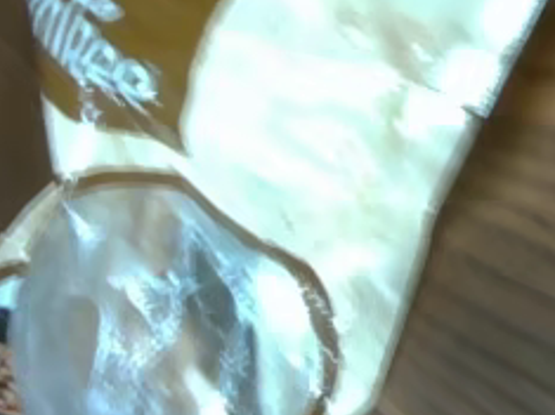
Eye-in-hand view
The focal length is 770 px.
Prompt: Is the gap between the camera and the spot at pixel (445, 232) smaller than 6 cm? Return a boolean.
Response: false

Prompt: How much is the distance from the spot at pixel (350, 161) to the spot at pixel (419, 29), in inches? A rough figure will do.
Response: 1 in or so.

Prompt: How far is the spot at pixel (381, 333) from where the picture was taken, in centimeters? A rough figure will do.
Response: The spot at pixel (381, 333) sits about 15 cm away.

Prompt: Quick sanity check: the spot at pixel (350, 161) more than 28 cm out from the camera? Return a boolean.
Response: false

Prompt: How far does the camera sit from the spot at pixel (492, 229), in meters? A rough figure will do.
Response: About 0.13 m.

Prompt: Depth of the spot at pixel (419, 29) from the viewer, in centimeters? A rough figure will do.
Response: Roughly 10 cm from the viewpoint.

